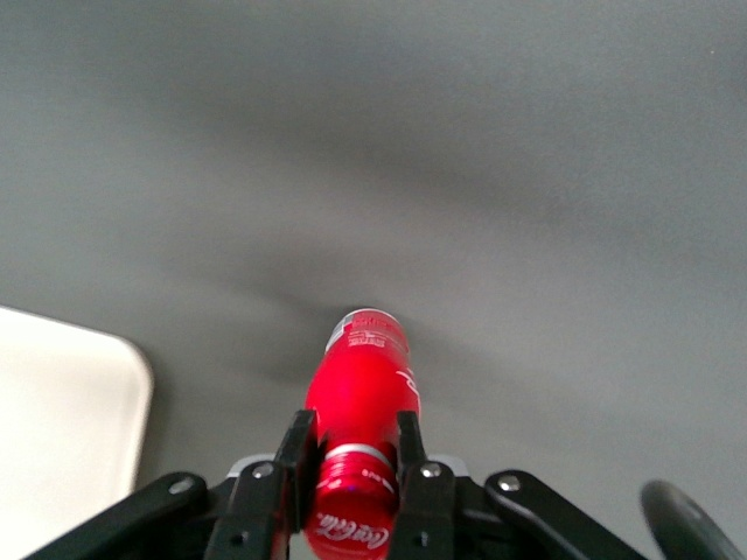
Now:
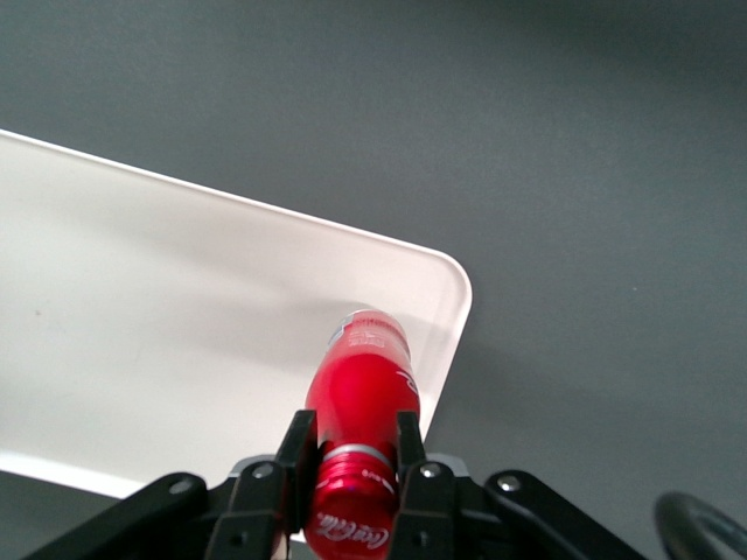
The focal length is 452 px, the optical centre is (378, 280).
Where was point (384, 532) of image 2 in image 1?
moved
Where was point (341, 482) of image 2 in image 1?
moved
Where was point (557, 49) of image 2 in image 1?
[188, 148]
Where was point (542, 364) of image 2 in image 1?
[226, 456]
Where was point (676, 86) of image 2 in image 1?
[311, 180]
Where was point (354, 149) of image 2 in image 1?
[6, 246]
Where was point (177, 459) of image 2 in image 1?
out of view
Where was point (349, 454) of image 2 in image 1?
moved
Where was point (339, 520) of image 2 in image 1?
moved
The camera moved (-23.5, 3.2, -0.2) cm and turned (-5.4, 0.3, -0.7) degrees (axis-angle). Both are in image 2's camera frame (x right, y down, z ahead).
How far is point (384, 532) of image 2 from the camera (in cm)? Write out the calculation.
In image 1: it moved, so can't triangulate
Depth by eye ≈ 11.9 cm
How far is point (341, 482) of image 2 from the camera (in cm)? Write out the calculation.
In image 1: it moved, so can't triangulate
Depth by eye ≈ 11.9 cm
